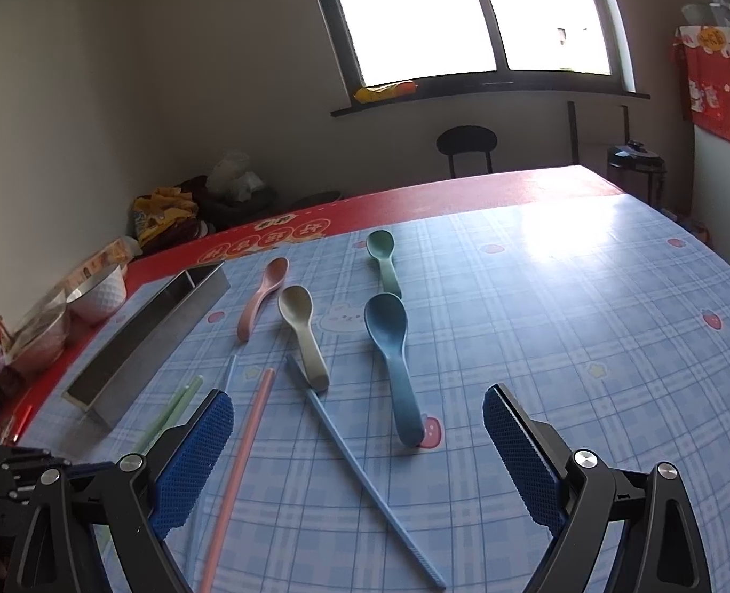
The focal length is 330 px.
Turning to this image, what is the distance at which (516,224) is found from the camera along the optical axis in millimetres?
410

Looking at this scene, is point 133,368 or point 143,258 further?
point 143,258

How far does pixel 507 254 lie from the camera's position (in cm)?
35.1

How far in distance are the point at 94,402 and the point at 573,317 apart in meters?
0.448

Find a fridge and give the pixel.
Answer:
(720, 173)

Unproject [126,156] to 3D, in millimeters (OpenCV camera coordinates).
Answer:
(-936, -565, 968)

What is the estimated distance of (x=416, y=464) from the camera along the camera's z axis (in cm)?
17.7

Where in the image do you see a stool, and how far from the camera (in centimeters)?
[466, 146], 116.3 centimeters

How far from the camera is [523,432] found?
7.8 centimetres

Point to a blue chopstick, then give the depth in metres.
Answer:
[361, 464], 0.186 metres

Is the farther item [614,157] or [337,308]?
[614,157]

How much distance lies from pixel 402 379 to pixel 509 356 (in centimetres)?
8.7

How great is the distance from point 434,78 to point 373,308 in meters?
1.354

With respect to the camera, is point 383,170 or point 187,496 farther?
point 383,170

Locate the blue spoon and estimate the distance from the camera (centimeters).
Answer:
(393,346), 25.3 centimeters

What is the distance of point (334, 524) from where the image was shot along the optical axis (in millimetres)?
153

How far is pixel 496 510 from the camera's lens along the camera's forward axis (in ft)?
0.455

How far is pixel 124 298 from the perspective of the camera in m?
0.549

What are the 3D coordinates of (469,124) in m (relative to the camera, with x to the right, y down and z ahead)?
(0.435, -0.712, 1.187)

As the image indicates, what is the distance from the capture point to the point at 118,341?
0.338 metres

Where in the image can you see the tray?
(148,335)

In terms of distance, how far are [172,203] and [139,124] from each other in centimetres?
46.4
